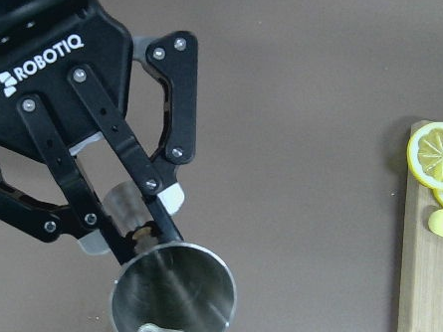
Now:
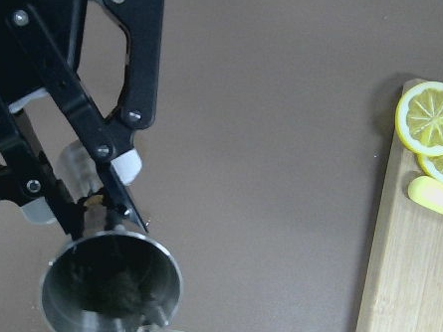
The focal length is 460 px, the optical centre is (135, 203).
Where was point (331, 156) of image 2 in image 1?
[350, 196]
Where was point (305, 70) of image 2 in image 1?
[317, 119]
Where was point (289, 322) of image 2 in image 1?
out of view
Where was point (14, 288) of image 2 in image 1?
out of view
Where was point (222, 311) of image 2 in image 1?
out of view
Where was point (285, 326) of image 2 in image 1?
out of view
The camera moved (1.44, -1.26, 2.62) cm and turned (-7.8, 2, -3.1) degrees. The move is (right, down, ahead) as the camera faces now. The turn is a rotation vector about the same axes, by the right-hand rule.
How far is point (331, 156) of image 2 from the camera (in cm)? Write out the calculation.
In image 1: (350, 196)
Lens distortion: small
Without the rotation = (350, 196) rotated by (7.8, -2, 3.1) degrees = (334, 145)
Shift in y = 145 - 156 = -11 px
Pixels from centre = 145 - 203 = -58 px
Depth = (focal length * move down - pixels from centre * move ahead) / shift = (460 * (-1.26) - (-58) * 2.62) / (-11) = (-579.6 - (-151.96)) / (-11) = -427.64 / (-11) = 38.9 cm
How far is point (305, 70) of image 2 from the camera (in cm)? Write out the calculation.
In image 1: (317, 119)
Lens distortion: small
Without the rotation = (317, 119) rotated by (7.8, -2, 3.1) degrees = (310, 64)
Shift in y = 64 - 70 = -6 px, too small to triangulate
Estimated depth: about 38.2 cm
